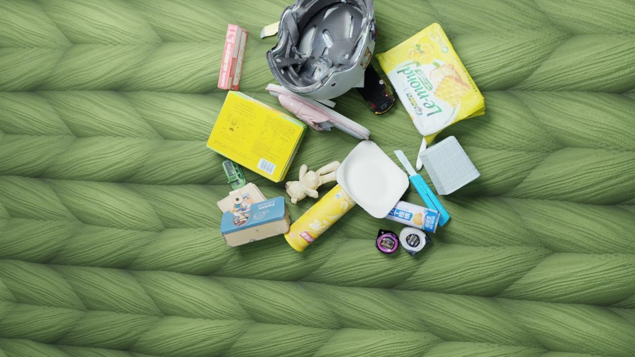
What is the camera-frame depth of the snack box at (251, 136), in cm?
114.2
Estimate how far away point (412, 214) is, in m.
1.08
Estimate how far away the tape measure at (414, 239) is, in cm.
112.8
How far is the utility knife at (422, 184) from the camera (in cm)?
111.6
